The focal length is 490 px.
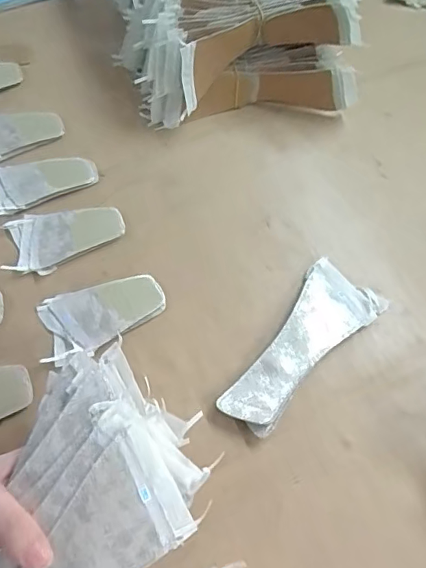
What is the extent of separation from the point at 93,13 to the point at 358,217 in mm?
386

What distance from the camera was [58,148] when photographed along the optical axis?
47.8 cm

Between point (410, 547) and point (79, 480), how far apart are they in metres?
0.24

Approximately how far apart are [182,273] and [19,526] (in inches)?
9.01

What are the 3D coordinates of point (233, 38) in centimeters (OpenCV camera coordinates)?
(2.0, -24.0, 46.6)

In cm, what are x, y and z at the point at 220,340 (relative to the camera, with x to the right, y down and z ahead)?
(0.6, 4.6, 41.4)

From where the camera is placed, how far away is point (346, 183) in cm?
49.5

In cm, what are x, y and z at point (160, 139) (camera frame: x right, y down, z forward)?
(-5.5, -15.1, 50.2)

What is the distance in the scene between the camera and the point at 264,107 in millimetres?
527

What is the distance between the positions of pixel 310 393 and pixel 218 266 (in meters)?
0.13

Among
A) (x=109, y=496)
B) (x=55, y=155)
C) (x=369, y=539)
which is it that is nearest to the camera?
(x=109, y=496)

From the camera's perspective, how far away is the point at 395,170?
512mm

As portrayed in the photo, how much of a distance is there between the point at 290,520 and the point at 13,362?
23.4cm

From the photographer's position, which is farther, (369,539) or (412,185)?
(412,185)

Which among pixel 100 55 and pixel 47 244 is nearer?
pixel 47 244

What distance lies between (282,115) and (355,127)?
78 millimetres

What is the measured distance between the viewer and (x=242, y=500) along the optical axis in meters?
0.36

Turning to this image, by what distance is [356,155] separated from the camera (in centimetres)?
51.1

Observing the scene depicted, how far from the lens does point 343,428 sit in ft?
1.31

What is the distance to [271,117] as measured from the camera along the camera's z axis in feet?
1.72

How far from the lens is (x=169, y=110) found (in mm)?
494

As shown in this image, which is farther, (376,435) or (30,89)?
(30,89)

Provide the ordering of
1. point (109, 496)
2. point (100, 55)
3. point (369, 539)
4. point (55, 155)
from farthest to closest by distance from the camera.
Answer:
point (100, 55) → point (55, 155) → point (369, 539) → point (109, 496)
